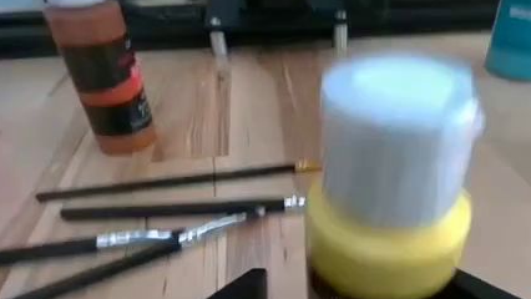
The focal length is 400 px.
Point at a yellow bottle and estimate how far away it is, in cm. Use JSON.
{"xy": [388, 201], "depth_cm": 6.6}
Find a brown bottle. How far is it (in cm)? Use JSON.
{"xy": [82, 14], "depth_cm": 18.6}
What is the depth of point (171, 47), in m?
0.358
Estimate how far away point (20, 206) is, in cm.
19.7
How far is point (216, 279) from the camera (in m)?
0.162
